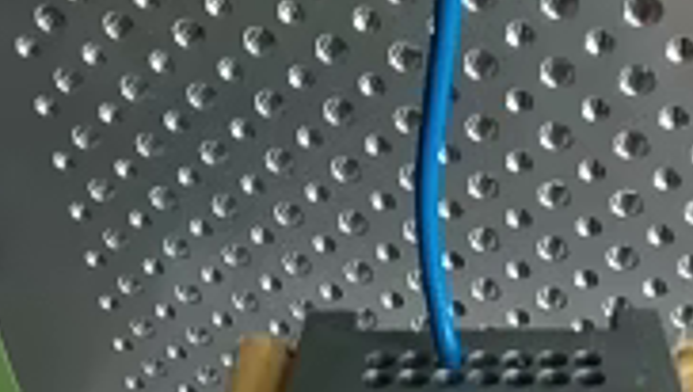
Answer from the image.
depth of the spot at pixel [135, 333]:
0.40 metres
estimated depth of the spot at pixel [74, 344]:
0.42 metres
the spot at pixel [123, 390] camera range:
0.43 metres
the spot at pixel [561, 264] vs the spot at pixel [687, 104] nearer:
The spot at pixel [687, 104]
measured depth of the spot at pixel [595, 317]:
0.34 metres
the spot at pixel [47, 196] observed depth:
0.37 metres
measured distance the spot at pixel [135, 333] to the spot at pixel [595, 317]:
0.16 metres
